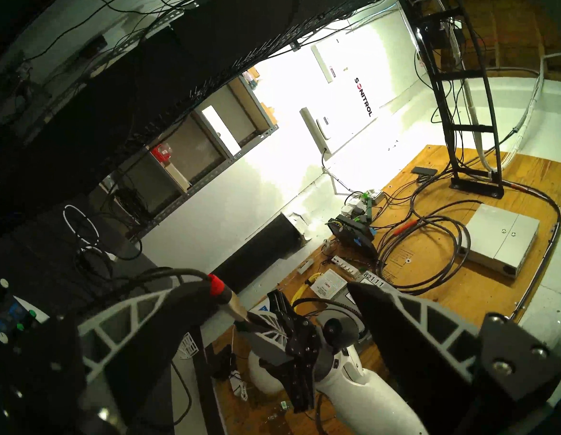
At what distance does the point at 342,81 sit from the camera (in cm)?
196.6

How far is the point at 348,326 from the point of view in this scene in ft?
0.887

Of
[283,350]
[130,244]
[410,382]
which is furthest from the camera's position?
[130,244]

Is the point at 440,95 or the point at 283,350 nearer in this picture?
the point at 283,350

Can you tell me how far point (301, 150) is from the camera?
2.007m

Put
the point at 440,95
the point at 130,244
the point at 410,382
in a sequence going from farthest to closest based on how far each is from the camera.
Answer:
1. the point at 440,95
2. the point at 130,244
3. the point at 410,382

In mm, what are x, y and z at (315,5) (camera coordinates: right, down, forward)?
(86, -527, 507)

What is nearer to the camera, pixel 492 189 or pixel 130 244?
pixel 130 244

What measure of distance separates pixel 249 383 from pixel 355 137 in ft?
6.971

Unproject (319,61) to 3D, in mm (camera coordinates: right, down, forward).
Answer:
(331, -1312, 1854)

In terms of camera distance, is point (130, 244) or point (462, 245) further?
point (462, 245)

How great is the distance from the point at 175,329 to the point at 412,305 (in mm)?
90

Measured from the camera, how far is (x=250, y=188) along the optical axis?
191.4cm

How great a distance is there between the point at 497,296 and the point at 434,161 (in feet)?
3.953

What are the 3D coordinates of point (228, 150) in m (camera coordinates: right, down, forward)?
(-0.337, -0.437, 1.508)

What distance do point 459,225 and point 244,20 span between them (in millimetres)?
1330

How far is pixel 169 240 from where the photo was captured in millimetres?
1754

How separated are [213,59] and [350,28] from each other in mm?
2090

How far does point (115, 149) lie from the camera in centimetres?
43.7

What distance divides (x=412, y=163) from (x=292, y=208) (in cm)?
107.5

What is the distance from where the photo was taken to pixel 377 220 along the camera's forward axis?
1.578m

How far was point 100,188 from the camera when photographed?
1.249 m

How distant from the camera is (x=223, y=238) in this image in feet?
6.321
